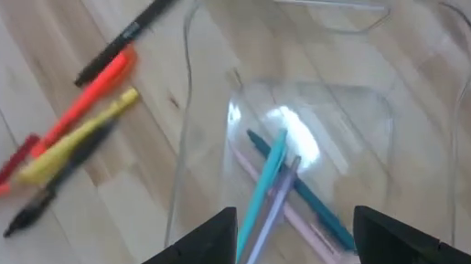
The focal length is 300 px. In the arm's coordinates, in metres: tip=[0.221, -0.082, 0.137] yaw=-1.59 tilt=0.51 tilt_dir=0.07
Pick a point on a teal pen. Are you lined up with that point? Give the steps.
Teal pen: pixel (275, 159)
Going straight down, the gripper lands at: (288, 213)
Offset right in the image: about -0.010 m
Offset up in the image: about 0.043 m
Image right, in the arm's axes = (cos(yaw), sin(yaw)) = (cos(-1.59), sin(-1.59)) = (-0.019, -1.000)
Image up, in the arm's axes = (-sin(yaw), cos(yaw)) = (1.000, -0.019)
Move = offset right * image right + offset up * image up = -0.010 * (-0.019, -1.000) + 0.043 * (1.000, -0.019) = (0.043, 0.009) m
New position = tip + move = (0.221, -0.082) + (0.043, 0.009) = (0.264, -0.073) m
Distance to move = sqrt(0.043^2 + 0.009^2) = 0.044 m
Lined up (within 0.02 m)? 0.044 >= 0.02, so no
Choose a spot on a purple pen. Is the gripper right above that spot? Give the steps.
Purple pen: pixel (287, 178)
Going straight down, the gripper lands at: (288, 213)
Offset right in the image: about 0.000 m
Offset up in the image: about 0.029 m
Image right, in the arm's axes = (cos(yaw), sin(yaw)) = (cos(-1.59), sin(-1.59)) = (-0.019, -1.000)
Image up, in the arm's axes = (-sin(yaw), cos(yaw)) = (1.000, -0.019)
Move = offset right * image right + offset up * image up = 0.000 * (-0.019, -1.000) + 0.029 * (1.000, -0.019) = (0.029, -0.001) m
New position = tip + move = (0.221, -0.082) + (0.029, -0.001) = (0.250, -0.083) m
Distance to move = sqrt(0.029^2 + (-0.001)^2) = 0.029 m
Lined up (within 0.02 m)? 0.029 >= 0.02, so no
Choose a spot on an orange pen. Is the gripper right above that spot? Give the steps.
Orange pen: pixel (112, 76)
Going straight down, the gripper lands at: (288, 213)
Offset right in the image: about -0.162 m
Offset up in the image: about 0.126 m
Image right, in the arm's axes = (cos(yaw), sin(yaw)) = (cos(-1.59), sin(-1.59)) = (-0.019, -1.000)
Image up, in the arm's axes = (-sin(yaw), cos(yaw)) = (1.000, -0.019)
Move = offset right * image right + offset up * image up = -0.162 * (-0.019, -1.000) + 0.126 * (1.000, -0.019) = (0.129, 0.160) m
New position = tip + move = (0.221, -0.082) + (0.129, 0.160) = (0.350, 0.078) m
Distance to move = sqrt(0.129^2 + 0.160^2) = 0.206 m
Lined up (within 0.02 m)? 0.206 >= 0.02, so no
